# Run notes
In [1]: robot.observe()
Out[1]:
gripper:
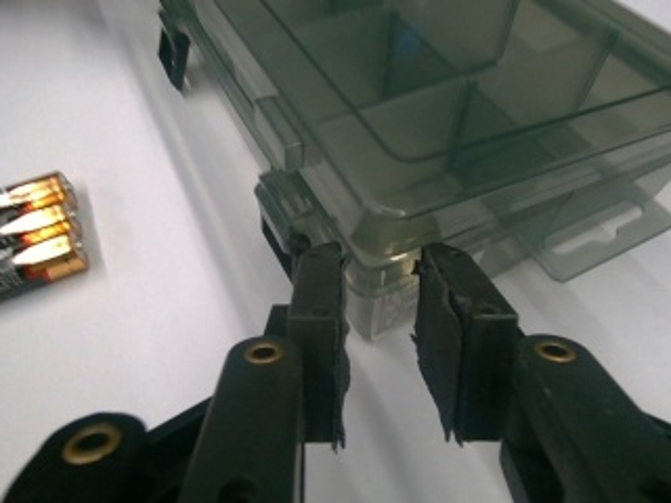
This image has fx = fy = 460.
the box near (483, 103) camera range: 0.117 m
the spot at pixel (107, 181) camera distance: 0.179 m
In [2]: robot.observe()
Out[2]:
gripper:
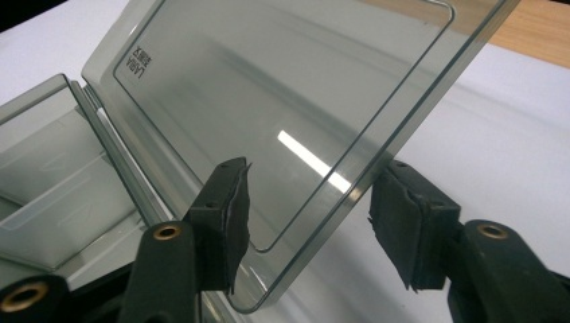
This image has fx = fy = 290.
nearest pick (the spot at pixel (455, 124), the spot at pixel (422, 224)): the spot at pixel (422, 224)
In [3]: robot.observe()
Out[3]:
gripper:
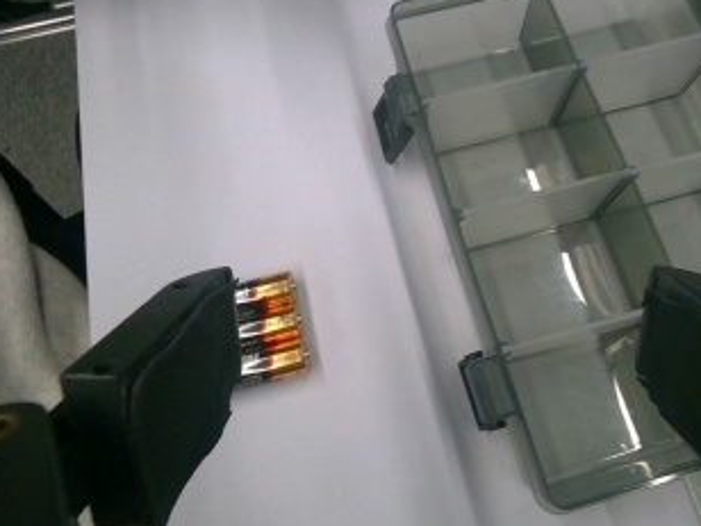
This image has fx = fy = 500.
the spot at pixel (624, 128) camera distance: 0.216 m
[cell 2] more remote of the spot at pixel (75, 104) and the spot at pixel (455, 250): the spot at pixel (75, 104)
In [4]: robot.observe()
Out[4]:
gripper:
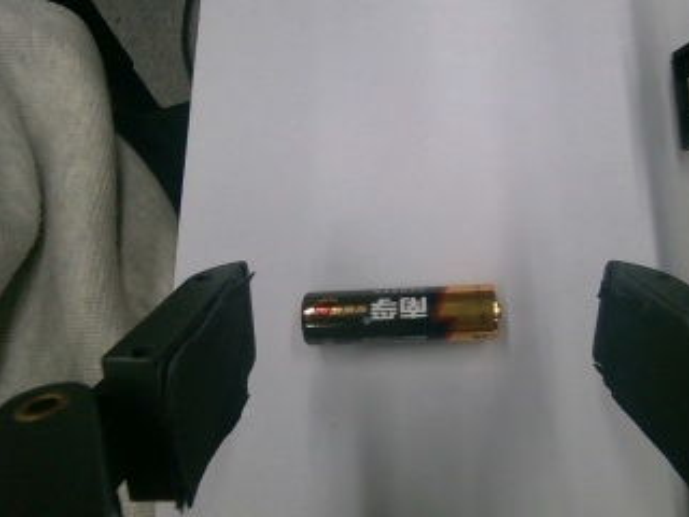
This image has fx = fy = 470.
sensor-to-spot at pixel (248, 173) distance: 0.145 m
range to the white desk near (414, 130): 0.137 m
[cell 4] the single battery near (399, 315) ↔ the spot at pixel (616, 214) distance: 0.067 m
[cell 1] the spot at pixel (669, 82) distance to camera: 0.132 m
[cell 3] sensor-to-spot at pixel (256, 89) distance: 0.248 m
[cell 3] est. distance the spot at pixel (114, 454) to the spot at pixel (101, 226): 0.194 m
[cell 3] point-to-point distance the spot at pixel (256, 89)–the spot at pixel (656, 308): 0.213 m
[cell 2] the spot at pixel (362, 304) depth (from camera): 0.120 m
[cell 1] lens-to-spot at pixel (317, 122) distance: 0.100 m
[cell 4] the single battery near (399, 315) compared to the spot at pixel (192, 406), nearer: the spot at pixel (192, 406)
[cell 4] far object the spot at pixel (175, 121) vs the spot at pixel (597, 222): the spot at pixel (175, 121)
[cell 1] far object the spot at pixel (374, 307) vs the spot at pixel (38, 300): the spot at pixel (38, 300)
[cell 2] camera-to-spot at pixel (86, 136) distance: 0.172 m
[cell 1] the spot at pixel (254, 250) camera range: 0.160 m
